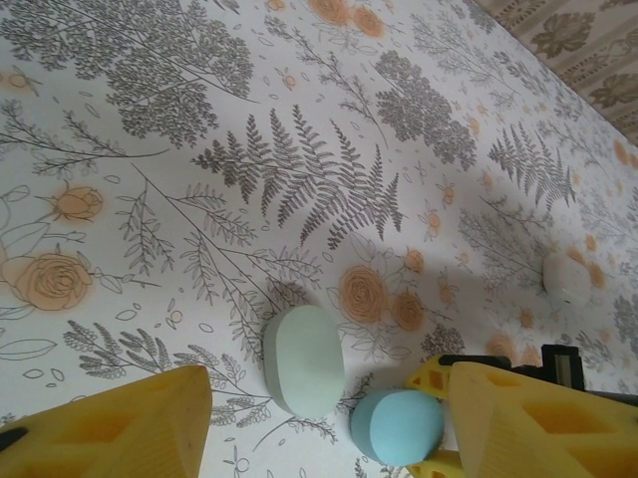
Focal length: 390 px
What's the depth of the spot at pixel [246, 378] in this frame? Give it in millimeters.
212 mm

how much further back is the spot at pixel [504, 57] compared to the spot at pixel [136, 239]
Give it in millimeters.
252 mm

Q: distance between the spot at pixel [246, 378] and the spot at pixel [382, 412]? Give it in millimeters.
81 mm

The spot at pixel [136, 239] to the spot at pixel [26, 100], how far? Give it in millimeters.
86 mm

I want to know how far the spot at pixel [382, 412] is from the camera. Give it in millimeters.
224 mm

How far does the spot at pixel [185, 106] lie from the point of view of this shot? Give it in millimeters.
233 mm

